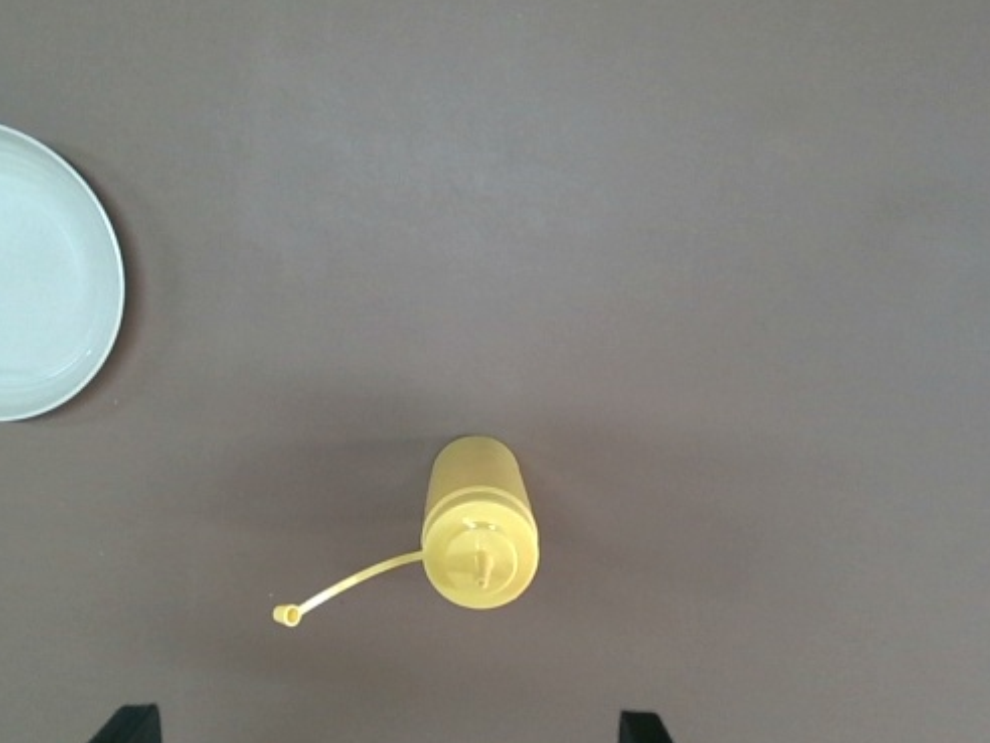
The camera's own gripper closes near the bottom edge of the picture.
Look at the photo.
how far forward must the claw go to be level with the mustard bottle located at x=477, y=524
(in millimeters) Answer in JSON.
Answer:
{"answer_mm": 242}
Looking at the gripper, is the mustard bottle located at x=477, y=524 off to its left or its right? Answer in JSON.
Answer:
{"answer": "right"}
